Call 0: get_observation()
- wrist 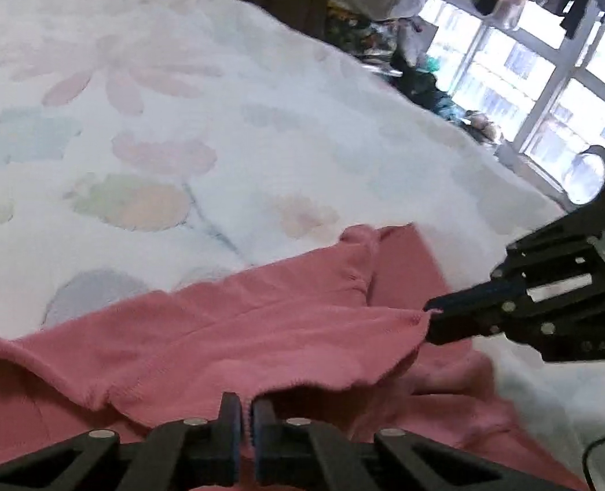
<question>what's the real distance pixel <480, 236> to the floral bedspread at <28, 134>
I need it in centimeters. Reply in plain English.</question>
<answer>The Euclidean distance from pixel <480, 236> to the floral bedspread at <28, 134> measures 52.9 centimeters.</answer>
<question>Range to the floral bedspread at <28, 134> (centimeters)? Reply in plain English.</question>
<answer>Measured from the camera, the floral bedspread at <28, 134> is 38.2 centimeters away.</answer>
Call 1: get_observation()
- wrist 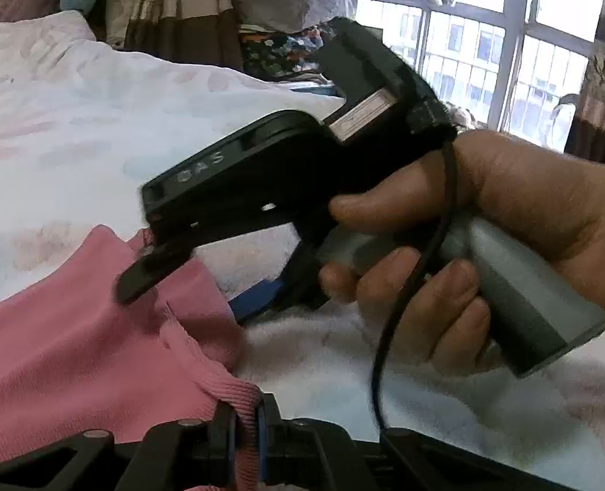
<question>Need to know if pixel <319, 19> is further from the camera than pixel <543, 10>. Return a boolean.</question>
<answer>False</answer>
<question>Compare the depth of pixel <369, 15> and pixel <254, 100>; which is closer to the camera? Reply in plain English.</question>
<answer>For pixel <369, 15> versus pixel <254, 100>, closer to the camera is pixel <254, 100>.</answer>
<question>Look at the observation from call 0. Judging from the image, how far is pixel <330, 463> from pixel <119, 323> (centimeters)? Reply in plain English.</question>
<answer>Taking depth into account, pixel <330, 463> and pixel <119, 323> are 17.9 centimeters apart.</answer>
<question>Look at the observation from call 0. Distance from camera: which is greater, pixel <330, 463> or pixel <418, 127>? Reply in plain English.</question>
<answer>Of the pair pixel <330, 463> and pixel <418, 127>, the one farther out is pixel <418, 127>.</answer>
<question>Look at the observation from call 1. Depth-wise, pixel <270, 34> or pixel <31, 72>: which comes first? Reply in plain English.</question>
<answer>Comparing pixel <270, 34> and pixel <31, 72>, the smaller distance from the camera belongs to pixel <31, 72>.</answer>
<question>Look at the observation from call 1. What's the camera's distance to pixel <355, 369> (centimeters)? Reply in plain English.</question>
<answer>The camera is separated from pixel <355, 369> by 24.0 centimeters.</answer>
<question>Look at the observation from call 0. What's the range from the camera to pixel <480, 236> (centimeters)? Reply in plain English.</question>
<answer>Relative to the camera, pixel <480, 236> sits at a depth of 50.5 centimeters.</answer>
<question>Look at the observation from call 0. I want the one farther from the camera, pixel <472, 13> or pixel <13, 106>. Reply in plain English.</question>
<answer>When pixel <472, 13> and pixel <13, 106> are compared by camera distance, the farther is pixel <472, 13>.</answer>
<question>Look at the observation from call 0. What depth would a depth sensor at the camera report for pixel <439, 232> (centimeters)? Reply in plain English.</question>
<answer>The camera sees pixel <439, 232> at a depth of 47.5 centimeters.</answer>
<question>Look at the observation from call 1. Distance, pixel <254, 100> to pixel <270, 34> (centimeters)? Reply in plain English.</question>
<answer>The segment joining pixel <254, 100> and pixel <270, 34> has a length of 98.6 centimeters.</answer>
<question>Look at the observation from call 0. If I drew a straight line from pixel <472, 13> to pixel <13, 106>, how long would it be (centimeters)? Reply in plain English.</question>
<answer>Pixel <472, 13> and pixel <13, 106> are 274.9 centimeters apart.</answer>
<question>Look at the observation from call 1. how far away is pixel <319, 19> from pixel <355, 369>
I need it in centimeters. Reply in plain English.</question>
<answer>The distance from pixel <355, 369> to pixel <319, 19> is 159.1 centimeters.</answer>
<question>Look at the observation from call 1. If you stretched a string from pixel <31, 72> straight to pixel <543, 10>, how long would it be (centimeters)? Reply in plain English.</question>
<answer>Going straight from pixel <31, 72> to pixel <543, 10> covers 239.8 centimeters.</answer>
